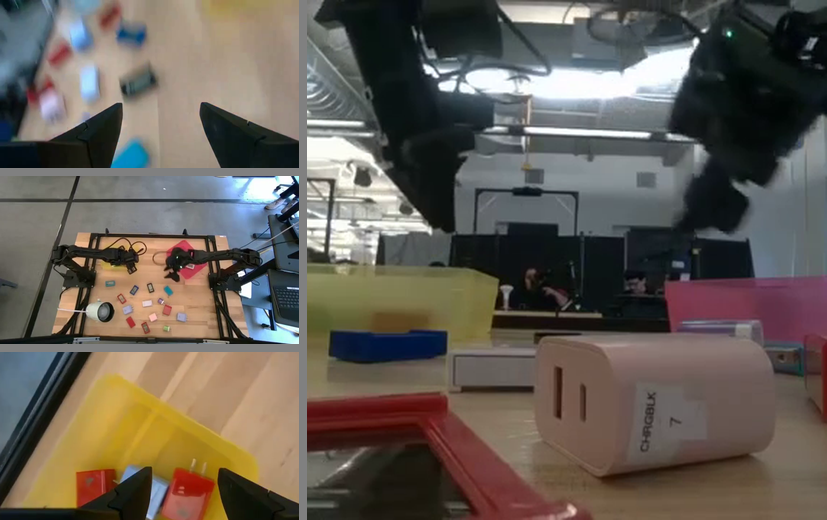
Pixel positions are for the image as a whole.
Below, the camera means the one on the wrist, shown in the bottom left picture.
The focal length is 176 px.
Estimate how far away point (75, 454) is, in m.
0.23
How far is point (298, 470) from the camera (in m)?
0.19
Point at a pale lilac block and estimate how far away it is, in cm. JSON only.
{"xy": [155, 497], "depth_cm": 19.4}
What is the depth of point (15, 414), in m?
1.52
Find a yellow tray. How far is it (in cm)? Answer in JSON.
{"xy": [210, 448], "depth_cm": 21.4}
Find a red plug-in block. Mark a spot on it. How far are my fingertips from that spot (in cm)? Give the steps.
Where the fingertips would meet: pixel (184, 474), depth ≈ 11.0 cm
Red plug-in block: pixel (186, 498), depth ≈ 18.6 cm
Forward = object depth - fingertip depth = 18.6 - 11.0 = 7.6 cm
Right of the fingertips ≈ 1.0 cm
Down from the fingertips ≈ 3.9 cm
Straight-line distance = sqrt(forward^2 + right^2 + down^2) = sqrt(7.6^2 + 1.0^2 + 3.9^2) = 8.6 cm
